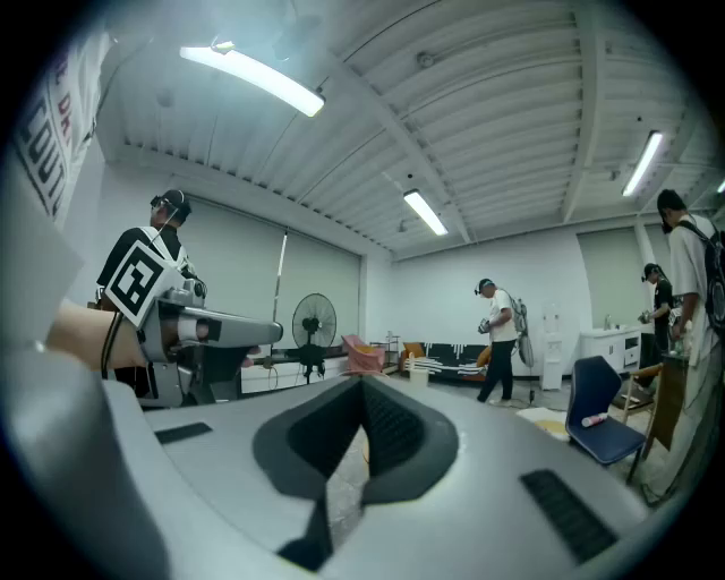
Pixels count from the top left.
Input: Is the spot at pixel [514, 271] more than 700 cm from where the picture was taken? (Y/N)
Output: N.
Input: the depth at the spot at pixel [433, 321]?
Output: Its depth is about 141.4 in.
